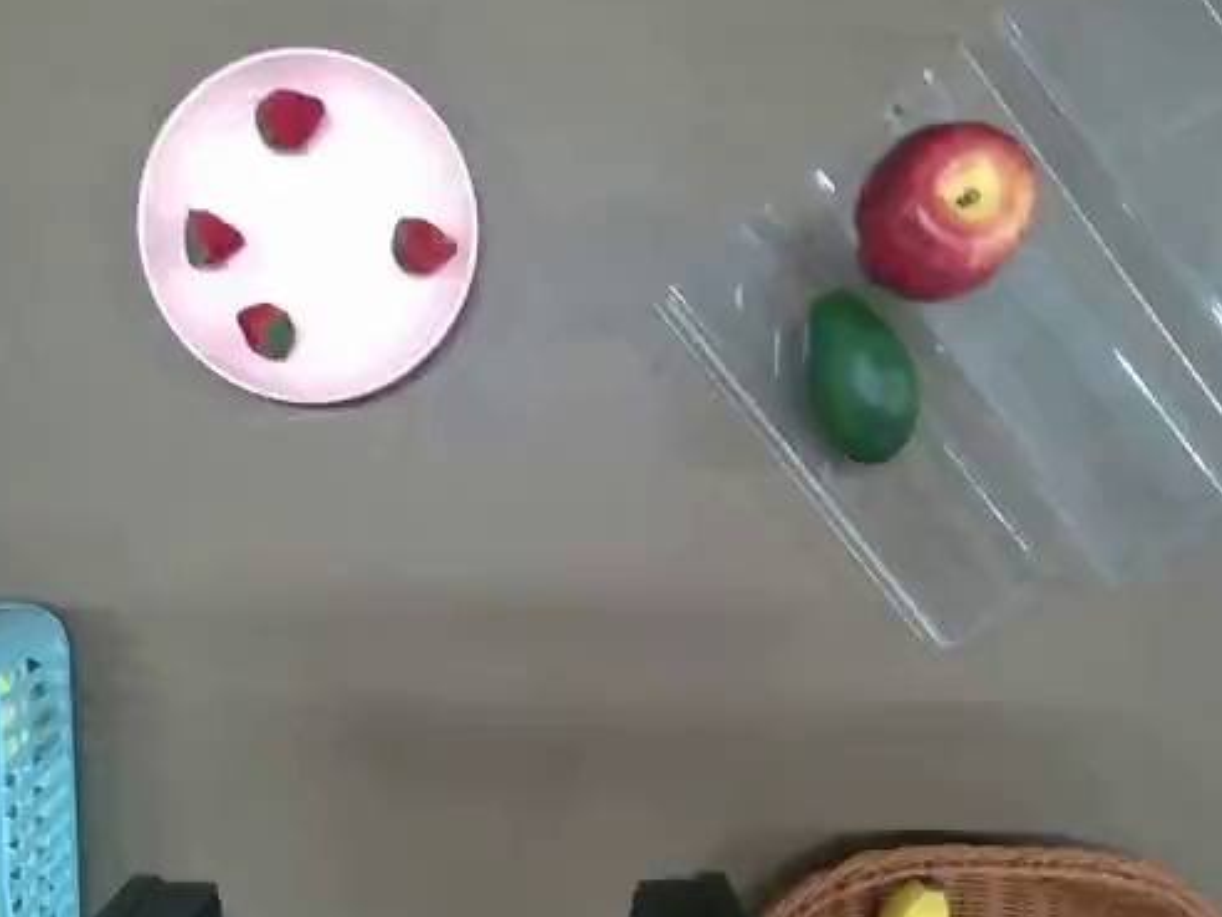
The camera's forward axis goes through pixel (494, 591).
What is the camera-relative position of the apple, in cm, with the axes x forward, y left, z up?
(42.7, -20.3, 17.4)
